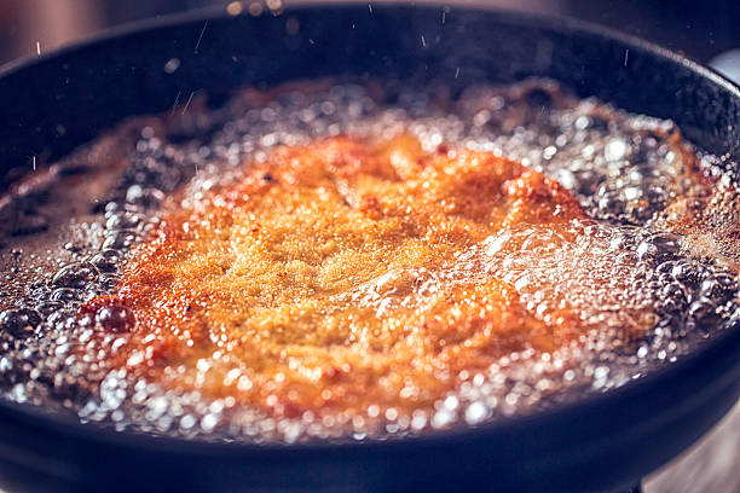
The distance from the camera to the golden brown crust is 0.378 m.
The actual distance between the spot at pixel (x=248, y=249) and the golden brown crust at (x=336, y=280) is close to 0.036 m.
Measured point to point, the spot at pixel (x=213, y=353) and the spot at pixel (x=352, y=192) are 0.103 m apart.
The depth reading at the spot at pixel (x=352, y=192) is 0.426 m.
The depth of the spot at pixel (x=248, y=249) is 0.393 m.
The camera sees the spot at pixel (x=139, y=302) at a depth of 0.373 m.
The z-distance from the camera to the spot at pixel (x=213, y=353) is 0.348 m.
